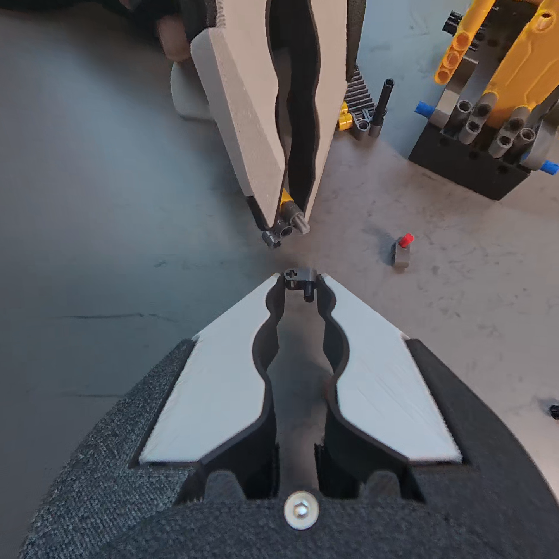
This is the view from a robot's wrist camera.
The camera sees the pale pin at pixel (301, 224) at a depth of 13.7 cm.
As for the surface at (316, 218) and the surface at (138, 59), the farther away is the surface at (138, 59).
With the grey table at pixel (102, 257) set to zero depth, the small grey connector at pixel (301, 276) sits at -2.6 cm.
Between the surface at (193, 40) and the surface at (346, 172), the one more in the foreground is the surface at (193, 40).
